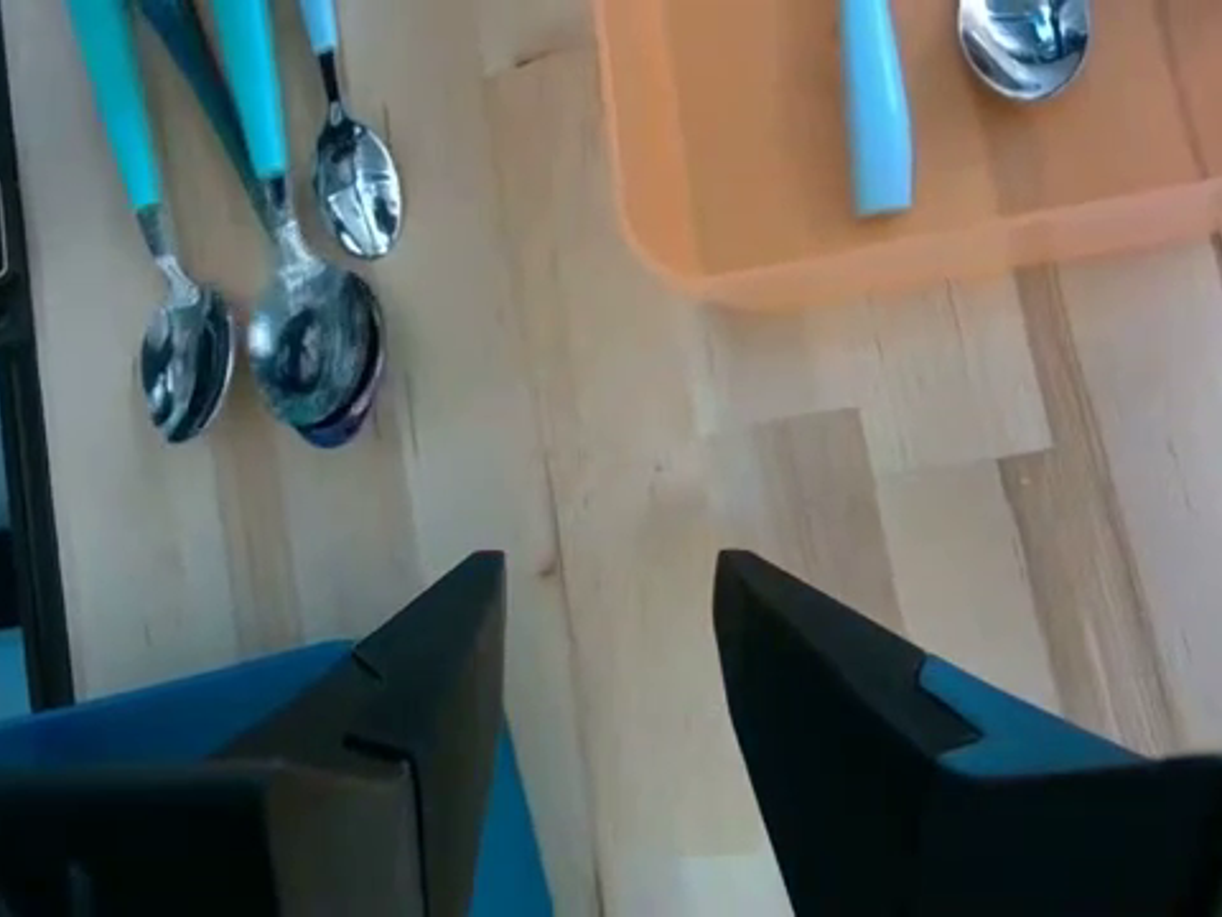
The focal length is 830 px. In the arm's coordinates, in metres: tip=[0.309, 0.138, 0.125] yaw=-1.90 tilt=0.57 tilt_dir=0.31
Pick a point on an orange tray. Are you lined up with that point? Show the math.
Orange tray: at (1202, 138)
Spot straight below the gripper: (758, 562)
Offset right in the picture ≈ 0.108 m
Offset up in the picture ≈ 0.104 m
Picture right, in the arm's axes = (cos(yaw), sin(yaw)) = (cos(-1.90), sin(-1.90)) = (-0.323, -0.946)
Picture up, in the arm's axes = (-sin(yaw), cos(yaw)) = (0.946, -0.323)
Move = offset right · picture right + offset up · picture up = 0.108 · (-0.323, -0.946) + 0.104 · (0.946, -0.323) = (0.063, -0.136) m
Target = tip + move = (0.309, 0.138) + (0.063, -0.136) = (0.372, 0.002) m
Length of the move = √(0.063² + (-0.136)²) = 0.150 m
Lined up (within 0.02 m)? 0.150 ≥ 0.02, so no
